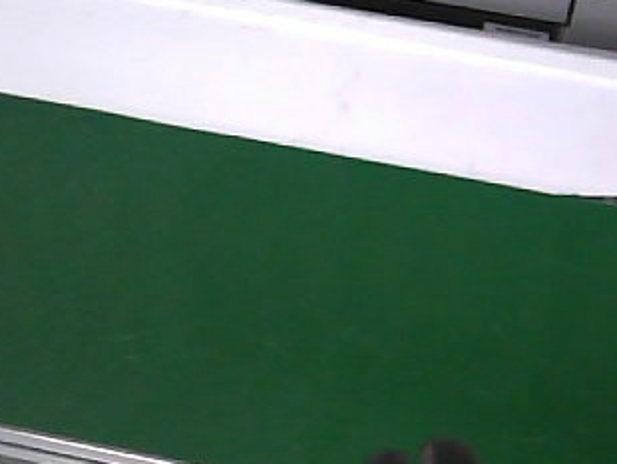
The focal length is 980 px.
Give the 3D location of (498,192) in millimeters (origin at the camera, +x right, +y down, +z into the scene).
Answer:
(77, -16, 391)

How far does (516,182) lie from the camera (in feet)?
1.60

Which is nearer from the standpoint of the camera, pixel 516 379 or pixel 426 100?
pixel 516 379

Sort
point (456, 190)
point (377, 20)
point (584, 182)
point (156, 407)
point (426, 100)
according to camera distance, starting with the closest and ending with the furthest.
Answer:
point (156, 407) < point (456, 190) < point (584, 182) < point (426, 100) < point (377, 20)

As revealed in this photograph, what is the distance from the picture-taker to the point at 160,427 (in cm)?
32.9

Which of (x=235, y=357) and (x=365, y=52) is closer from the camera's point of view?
(x=235, y=357)

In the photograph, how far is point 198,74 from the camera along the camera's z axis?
1.785 ft

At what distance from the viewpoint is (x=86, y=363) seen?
34.6 cm

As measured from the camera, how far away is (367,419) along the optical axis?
329 millimetres

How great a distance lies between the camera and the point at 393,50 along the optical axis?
55.5cm

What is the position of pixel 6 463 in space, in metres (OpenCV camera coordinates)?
(-0.101, 0.078, 0.343)

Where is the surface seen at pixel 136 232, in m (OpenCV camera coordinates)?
(-0.065, 0.000, 0.383)

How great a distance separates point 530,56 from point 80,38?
0.25 m

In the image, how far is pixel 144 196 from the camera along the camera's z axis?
395 mm

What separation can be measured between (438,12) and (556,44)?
7.2 centimetres

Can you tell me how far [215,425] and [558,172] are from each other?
9.67 inches

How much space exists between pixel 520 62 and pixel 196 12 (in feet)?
0.62

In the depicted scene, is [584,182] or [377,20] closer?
[584,182]

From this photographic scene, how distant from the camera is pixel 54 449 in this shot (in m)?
0.33

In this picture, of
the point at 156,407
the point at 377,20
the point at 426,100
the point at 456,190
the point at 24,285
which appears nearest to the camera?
the point at 156,407

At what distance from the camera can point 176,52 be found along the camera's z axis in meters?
0.56

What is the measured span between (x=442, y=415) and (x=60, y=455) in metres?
0.13

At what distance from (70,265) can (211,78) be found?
0.20 m
